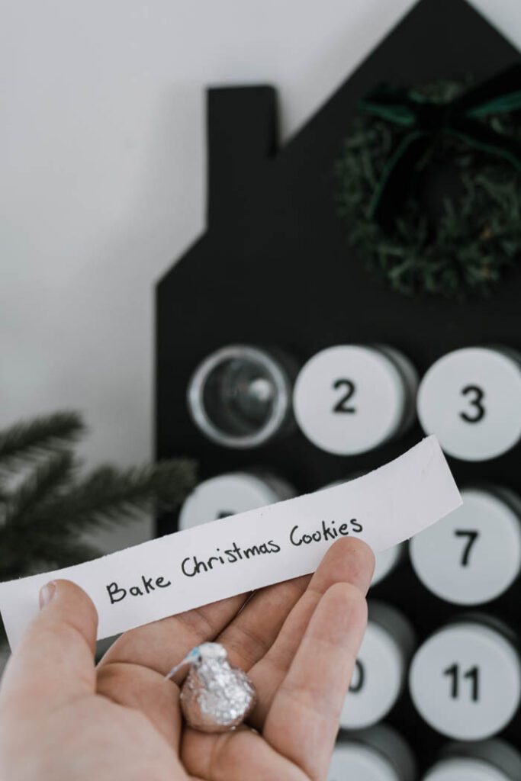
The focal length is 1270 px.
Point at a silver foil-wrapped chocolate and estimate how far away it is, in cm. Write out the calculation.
Pixel: (214, 690)
Opposite edges: (199, 645), (227, 730)
Size in the image = sqrt((227 - 199)**2 + (730 - 645)**2) = 89 px
Actual size ~ 2.8 cm
Distance from the camera = focal length * actual size / size in the image = 1270 * 2.8 / 89 = 40.0 cm
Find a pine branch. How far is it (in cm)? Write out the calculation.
Pixel: (117, 495)
Opposite edges: (0, 532), (195, 474)
Size in the image = sqrt((195 - 0)**2 + (532 - 474)**2) = 203 px
Actual size ~ 8.7 cm
Distance from the camera = focal length * actual size / size in the image = 1270 * 8.7 / 203 = 54.4 cm
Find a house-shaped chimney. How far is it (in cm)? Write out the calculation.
Pixel: (236, 147)
Opposite edges: (221, 225), (249, 88)
Size in the image = sqrt((249 - 221)**2 + (225 - 88)**2) = 140 px
Actual size ~ 6.4 cm
Distance from the camera = focal length * actual size / size in the image = 1270 * 6.4 / 140 = 58.1 cm
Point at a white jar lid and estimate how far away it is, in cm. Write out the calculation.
Pixel: (354, 397)
Opposite edges: (296, 418), (415, 376)
Size in the image = sqrt((415 - 296)**2 + (418 - 376)**2) = 126 px
Actual size ~ 5.3 cm
Distance from the camera = focal length * actual size / size in the image = 1270 * 5.3 / 126 = 53.4 cm
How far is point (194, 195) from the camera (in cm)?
61.2
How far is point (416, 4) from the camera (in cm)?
54.6
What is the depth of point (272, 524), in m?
0.413
